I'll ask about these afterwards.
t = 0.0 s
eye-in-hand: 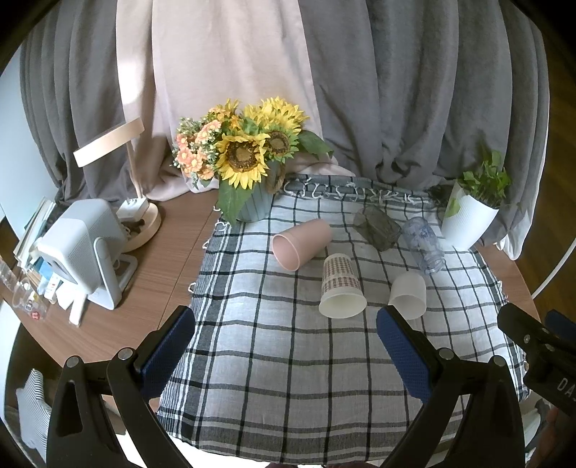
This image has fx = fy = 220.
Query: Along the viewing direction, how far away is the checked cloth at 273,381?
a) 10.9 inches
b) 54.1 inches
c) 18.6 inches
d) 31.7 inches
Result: a) 10.9 inches
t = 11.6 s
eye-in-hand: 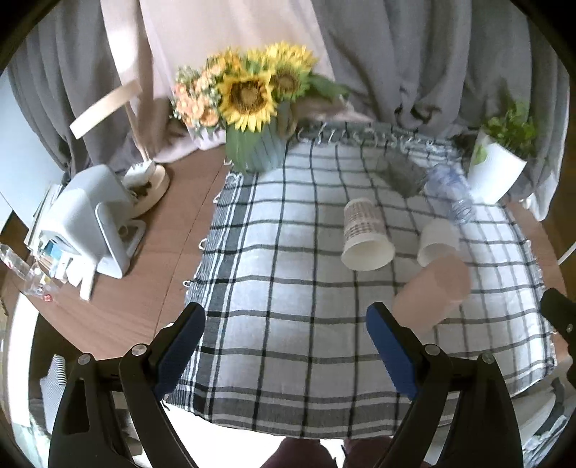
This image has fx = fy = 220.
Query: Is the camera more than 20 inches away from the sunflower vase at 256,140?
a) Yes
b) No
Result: b) No
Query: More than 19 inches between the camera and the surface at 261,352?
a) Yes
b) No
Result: b) No
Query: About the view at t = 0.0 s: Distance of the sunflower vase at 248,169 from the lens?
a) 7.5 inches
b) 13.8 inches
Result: b) 13.8 inches
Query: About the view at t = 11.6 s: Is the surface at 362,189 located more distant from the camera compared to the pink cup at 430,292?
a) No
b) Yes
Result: b) Yes
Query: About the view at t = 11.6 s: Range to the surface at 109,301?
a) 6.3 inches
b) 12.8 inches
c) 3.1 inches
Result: b) 12.8 inches
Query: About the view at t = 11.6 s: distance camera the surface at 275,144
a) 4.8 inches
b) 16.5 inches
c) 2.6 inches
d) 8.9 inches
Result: b) 16.5 inches
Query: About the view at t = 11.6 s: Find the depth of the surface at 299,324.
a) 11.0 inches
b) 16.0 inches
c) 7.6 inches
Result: a) 11.0 inches
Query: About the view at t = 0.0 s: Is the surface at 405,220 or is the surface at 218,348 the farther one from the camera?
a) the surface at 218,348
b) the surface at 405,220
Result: b) the surface at 405,220
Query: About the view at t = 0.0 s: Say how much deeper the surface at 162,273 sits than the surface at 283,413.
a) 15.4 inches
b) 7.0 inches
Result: b) 7.0 inches
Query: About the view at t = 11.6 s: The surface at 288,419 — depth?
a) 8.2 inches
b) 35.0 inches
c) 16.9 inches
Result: a) 8.2 inches
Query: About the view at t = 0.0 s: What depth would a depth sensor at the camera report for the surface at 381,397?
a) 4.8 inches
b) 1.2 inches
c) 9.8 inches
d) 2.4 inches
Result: c) 9.8 inches
